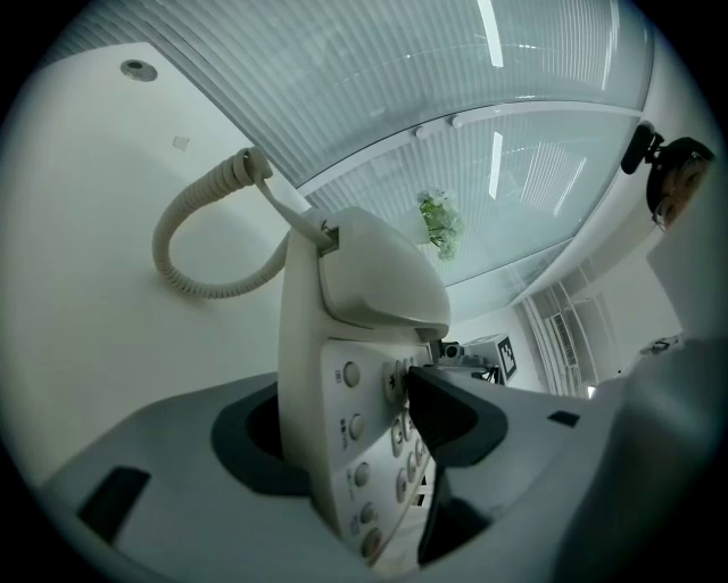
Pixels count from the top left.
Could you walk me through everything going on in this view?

A gripper with dark pads is holding a white corded desk phone above a pale surface, with its coiled cord looping off to the left. Behind it are glass panels with a ribbed pattern and a bunch of white flowers with green leaves. Part of a person's head shows at the right edge, and there are shelves or racks farther back.

How far is point <332, 323> located from the telephone at <342, 377>? Use a full sentence.

Point <332, 323> and the telephone at <342, 377> sit about 2.0 cm from each other.

How far away from the viewer does the telephone at <342, 377> sit? Use a full sentence.

The depth at the telephone at <342, 377> is 5.7 cm.

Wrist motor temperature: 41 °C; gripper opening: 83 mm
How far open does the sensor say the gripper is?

83 mm

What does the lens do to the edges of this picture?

Fisheye distortion with dark, rounded corners

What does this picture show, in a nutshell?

It shows a close-up, wide-angle view of a gripper holding a white corded telephone in a bright room with glass panels.

Compare the depth of point <415, 190> and point <339, 232>. Which is farther? Use a full sentence.

Seen from the camera, of point <415, 190> and point <339, 232> the further one is point <415, 190>.

